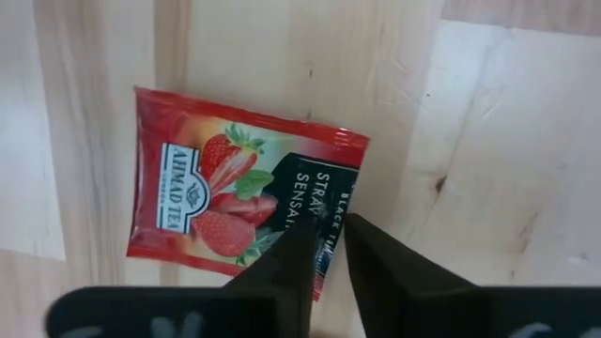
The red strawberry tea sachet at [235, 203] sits 1.5 inches from the gripper's fingertips.
